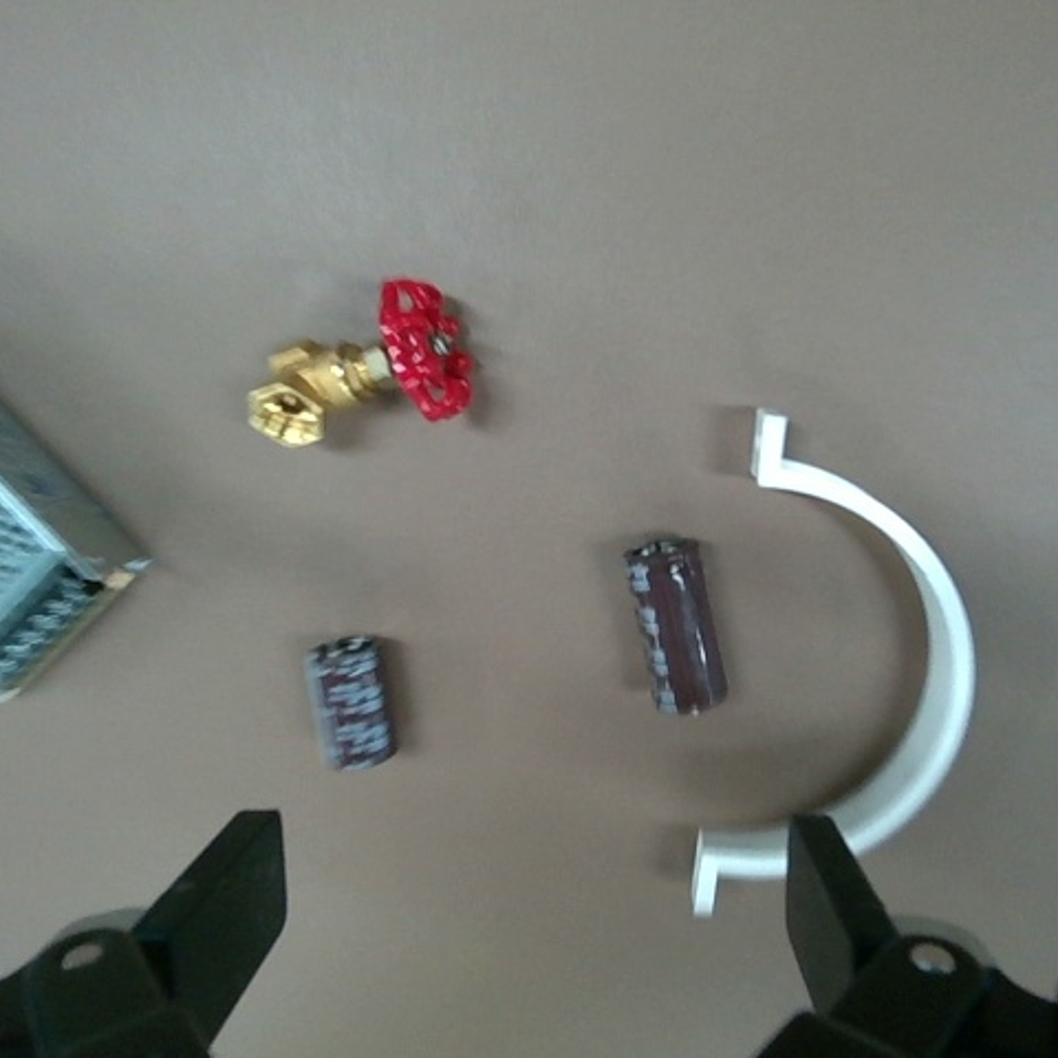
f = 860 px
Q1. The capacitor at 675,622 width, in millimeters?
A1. 27mm

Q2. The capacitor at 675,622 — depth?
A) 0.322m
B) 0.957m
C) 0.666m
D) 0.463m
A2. A

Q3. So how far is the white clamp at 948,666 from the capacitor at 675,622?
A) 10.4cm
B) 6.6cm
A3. A

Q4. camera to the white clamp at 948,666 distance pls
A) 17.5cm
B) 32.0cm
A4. B

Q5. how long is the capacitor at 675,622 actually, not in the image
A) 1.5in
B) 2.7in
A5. B

